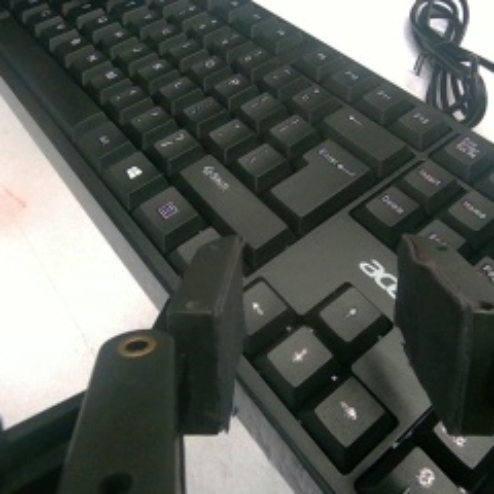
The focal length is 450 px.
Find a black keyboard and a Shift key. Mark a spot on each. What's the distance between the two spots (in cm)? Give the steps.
Black keyboard: at (225, 130), depth: about 17.2 cm
Shift key: at (237, 213), depth: about 15.0 cm
Offset in the image plane: about 3.4 cm
Depth offset = 17.2 - 15.0 = 2.2 cm
Distance = sqrt(offset in the image plane^2 + depth offset^2) = sqrt(3.4^2 + 2.2^2) = 4.0 cm
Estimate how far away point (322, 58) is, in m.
0.20
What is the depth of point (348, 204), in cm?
15.4
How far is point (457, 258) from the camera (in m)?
0.09
